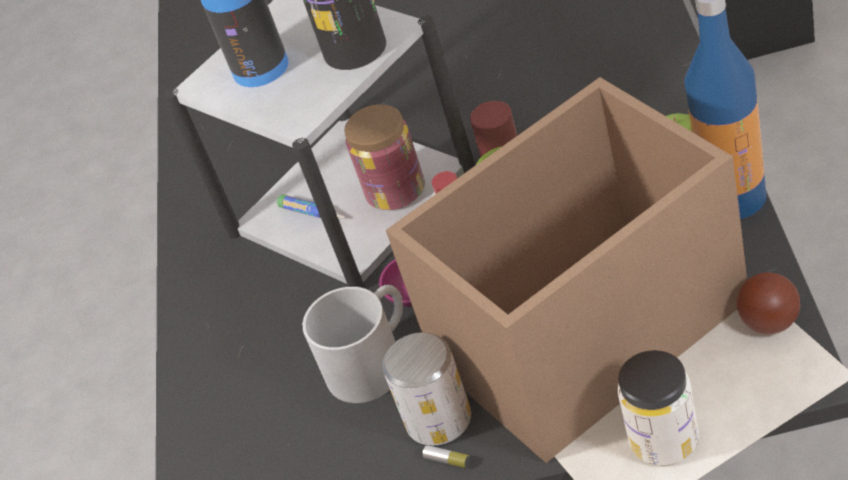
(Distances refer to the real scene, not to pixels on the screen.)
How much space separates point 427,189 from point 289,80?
255 millimetres

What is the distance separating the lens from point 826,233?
277.1cm

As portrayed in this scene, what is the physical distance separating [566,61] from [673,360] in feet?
2.11

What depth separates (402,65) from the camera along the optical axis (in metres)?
2.08

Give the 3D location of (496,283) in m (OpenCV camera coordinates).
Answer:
(0.081, 0.049, 1.670)

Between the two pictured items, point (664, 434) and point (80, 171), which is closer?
point (664, 434)

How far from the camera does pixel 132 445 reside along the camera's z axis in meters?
2.81

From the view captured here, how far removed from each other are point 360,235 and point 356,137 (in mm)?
129

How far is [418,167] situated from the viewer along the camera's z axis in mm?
1848

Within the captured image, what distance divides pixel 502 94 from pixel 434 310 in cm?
51.2

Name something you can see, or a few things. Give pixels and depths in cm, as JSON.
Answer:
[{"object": "bottle", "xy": [727, 103], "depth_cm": 160.9}]

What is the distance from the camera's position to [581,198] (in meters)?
1.69

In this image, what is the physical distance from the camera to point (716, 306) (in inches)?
63.47

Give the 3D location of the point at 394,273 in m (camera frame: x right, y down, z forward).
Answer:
(-0.035, 0.040, 1.784)

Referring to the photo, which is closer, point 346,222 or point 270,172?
point 346,222

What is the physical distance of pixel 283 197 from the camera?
190.1cm

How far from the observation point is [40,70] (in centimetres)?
374.6

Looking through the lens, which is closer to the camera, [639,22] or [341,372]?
[341,372]
